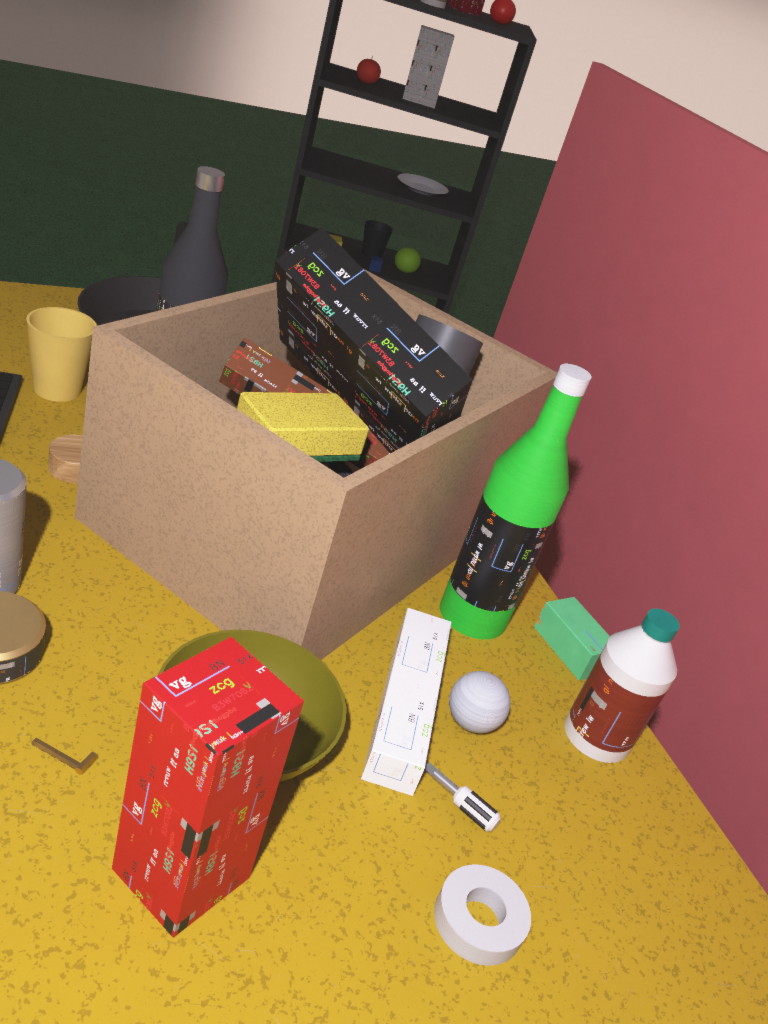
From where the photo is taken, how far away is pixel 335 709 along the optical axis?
0.80 metres

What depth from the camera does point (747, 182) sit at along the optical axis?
120.5 cm

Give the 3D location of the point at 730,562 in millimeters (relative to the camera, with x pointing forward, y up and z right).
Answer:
(1236, -66, 452)

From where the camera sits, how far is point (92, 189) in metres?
3.57

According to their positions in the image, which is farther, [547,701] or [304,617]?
[547,701]

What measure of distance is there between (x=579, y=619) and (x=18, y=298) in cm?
89.3

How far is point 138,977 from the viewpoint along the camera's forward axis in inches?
24.66

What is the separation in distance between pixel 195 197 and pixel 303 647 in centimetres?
53.0

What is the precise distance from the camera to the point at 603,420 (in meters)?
1.47

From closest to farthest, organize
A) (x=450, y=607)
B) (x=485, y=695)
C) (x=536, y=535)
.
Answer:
(x=485, y=695) < (x=536, y=535) < (x=450, y=607)

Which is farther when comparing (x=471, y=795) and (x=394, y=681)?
(x=394, y=681)

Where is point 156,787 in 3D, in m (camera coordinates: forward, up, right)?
(0.604, -0.175, -0.145)

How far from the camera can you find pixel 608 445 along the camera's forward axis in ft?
4.78

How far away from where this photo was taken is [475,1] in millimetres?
2567

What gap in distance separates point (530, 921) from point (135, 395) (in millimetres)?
554

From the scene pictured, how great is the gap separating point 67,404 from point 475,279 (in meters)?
2.94

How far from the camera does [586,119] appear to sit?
1497 millimetres

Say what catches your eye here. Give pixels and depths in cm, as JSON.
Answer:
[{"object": "box", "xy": [408, 704], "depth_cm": 83.8}]
